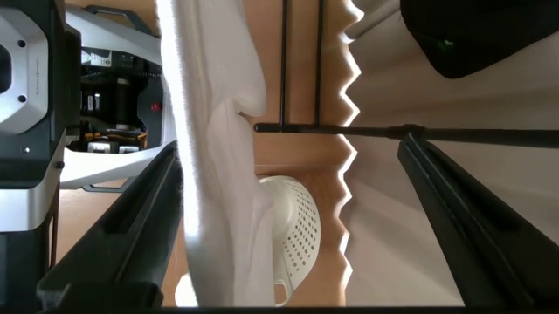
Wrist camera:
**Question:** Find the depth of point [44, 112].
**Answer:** 0.332 metres

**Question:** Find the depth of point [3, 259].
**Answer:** 0.318 metres

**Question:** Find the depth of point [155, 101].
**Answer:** 0.928 metres

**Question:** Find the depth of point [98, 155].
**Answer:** 0.890 metres

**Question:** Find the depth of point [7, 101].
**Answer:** 0.315 metres

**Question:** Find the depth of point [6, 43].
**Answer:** 0.307 metres

